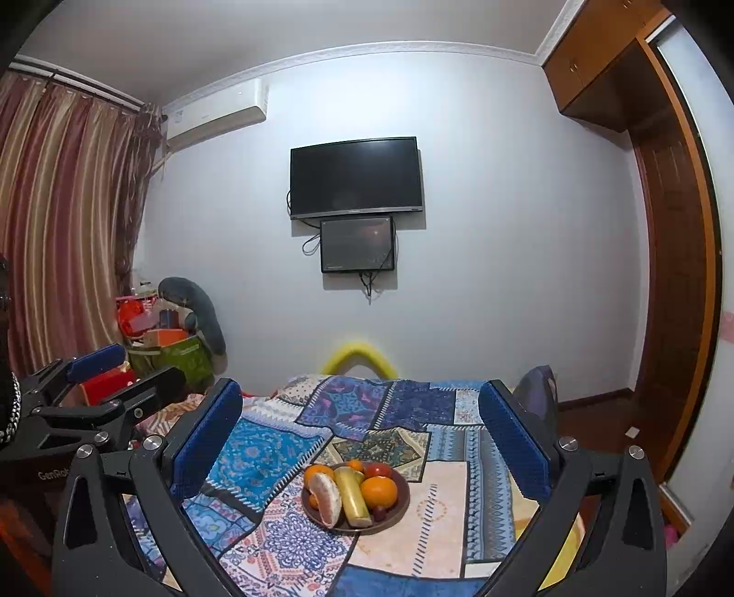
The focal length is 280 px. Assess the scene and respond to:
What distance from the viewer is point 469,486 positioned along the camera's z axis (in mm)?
420

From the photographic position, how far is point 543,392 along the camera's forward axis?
1.241 meters

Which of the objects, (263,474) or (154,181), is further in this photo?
(154,181)

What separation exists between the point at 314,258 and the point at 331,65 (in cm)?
133.9

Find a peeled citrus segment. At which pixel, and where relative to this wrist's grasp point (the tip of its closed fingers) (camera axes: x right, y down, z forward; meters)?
(327, 498), offset (-0.050, 0.263, 0.233)

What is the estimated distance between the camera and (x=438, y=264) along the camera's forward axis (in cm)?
147.3

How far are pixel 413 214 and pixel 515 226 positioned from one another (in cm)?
59.5

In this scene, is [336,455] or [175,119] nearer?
[336,455]

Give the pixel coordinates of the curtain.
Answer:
(60, 221)

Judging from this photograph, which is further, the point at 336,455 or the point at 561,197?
the point at 561,197

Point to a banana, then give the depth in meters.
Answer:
[352, 498], 0.365 meters

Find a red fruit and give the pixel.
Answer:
[377, 470]

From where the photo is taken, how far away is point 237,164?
1565 millimetres

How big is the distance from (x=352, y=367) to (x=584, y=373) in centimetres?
155.8

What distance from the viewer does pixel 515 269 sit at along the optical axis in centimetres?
140.7

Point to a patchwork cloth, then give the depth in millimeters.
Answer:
(257, 464), 490 millimeters

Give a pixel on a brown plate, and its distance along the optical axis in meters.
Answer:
(400,513), 0.380 meters

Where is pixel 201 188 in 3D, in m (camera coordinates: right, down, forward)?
(-1.087, -0.796, 1.623)

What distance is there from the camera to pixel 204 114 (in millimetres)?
1409

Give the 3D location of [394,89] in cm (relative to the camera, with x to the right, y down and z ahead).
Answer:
(21.6, -130.8, 135.9)

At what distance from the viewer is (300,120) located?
4.817ft

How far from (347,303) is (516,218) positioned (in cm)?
108.1

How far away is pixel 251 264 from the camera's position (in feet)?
5.344
